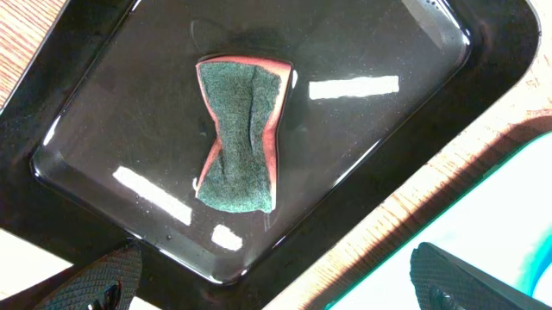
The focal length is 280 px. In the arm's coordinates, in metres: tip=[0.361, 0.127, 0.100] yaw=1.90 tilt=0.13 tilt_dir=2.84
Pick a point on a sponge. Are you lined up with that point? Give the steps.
Sponge: at (244, 81)
Where the gripper would land: (265, 168)
Offset right in the image ≈ -0.011 m
Offset up in the image ≈ 0.051 m
Image right, in the arm's axes = (cos(yaw), sin(yaw)) = (cos(1.90), sin(1.90)) = (-0.323, 0.946)
Image up, in the arm's axes = (-sin(yaw), cos(yaw)) = (-0.946, -0.323)
Move = offset right · image right + offset up · image up = -0.011 · (-0.323, 0.946) + 0.051 · (-0.946, -0.323) = (-0.045, -0.027) m
Target = tip + move = (0.361, 0.127) + (-0.045, -0.027) = (0.316, 0.100) m
Distance to move = √((-0.045)² + (-0.027)²) = 0.052 m
Lined up (within 0.02 m)? 0.052 ≥ 0.02, so no
